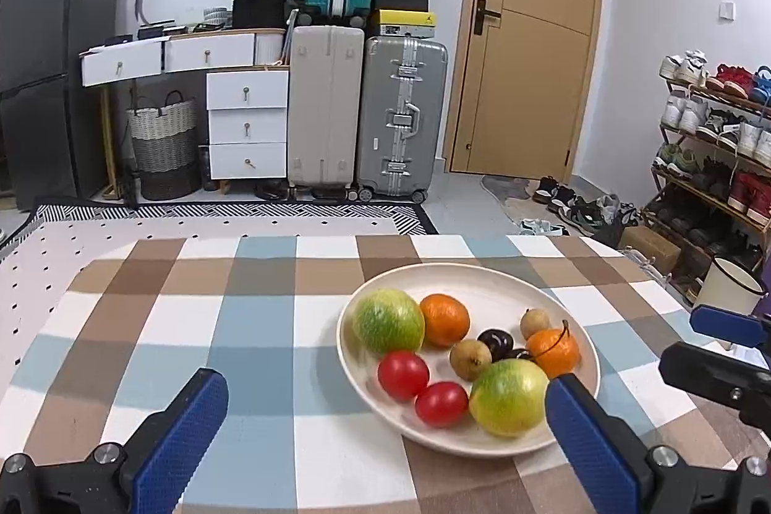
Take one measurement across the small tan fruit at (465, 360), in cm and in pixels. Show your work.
Actual size ≈ 3.1 cm
Edges: (455, 372), (482, 343)
Size in pixels = √((482 - 455)² + (372 - 343)²) = 40 px
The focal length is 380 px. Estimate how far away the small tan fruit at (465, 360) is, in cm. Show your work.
Depth = focal length × actual size / size in pixels = 380 × 3.1 / 40 = 29.4 cm
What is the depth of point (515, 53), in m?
2.08
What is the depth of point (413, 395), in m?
0.26
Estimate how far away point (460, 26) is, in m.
1.97
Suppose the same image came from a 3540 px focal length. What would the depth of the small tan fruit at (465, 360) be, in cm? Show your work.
Depth = focal length × actual size / size in pixels = 3540 × 3.1 / 40 = 274.4 cm
